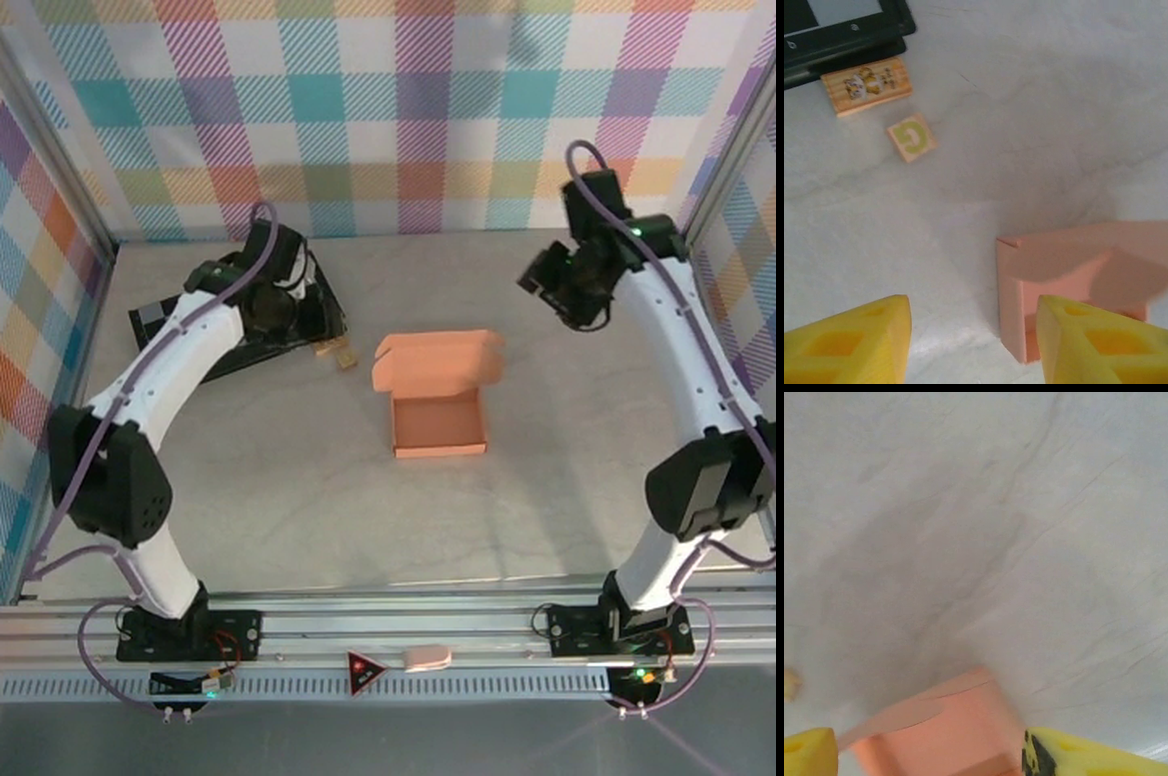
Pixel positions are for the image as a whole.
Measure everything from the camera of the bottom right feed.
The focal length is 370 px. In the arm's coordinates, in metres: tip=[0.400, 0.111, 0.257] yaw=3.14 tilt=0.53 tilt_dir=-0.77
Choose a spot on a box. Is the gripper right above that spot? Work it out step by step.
Box: pixel (950, 751)
Where the gripper would land: (1036, 622)
Gap right in the picture: about -0.080 m
Gap up in the picture: about -0.136 m
Picture right, in the arm's axes = (cos(yaw), sin(yaw)) = (cos(3.14), sin(3.14)) = (-1.000, 0.002)
Picture up, in the arm's axes = (-sin(yaw), cos(yaw)) = (-0.002, -1.000)
Move = gap right * picture right + gap up * picture up = -0.080 * (-1.000, 0.002) + (-0.136) * (-0.002, -1.000) = (0.080, 0.136) m
Target = tip + move = (0.400, 0.111) + (0.080, 0.136) = (0.480, 0.247) m
Distance to move = sqrt(0.080^2 + 0.136^2) = 0.158 m
Lined up (within 0.02 m)? 0.158 >= 0.02, so no
